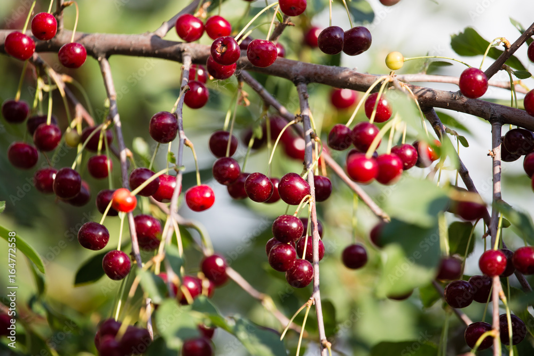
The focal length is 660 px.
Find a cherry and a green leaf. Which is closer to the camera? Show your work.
Cherry: at (147, 231), depth ~ 32.0 cm
Green leaf: at (479, 47), depth ~ 36.4 cm
Compare the depths: 32.0 < 36.4
Closer to the camera: cherry
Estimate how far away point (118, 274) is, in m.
0.292
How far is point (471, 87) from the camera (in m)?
0.282
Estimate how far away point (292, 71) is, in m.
0.329
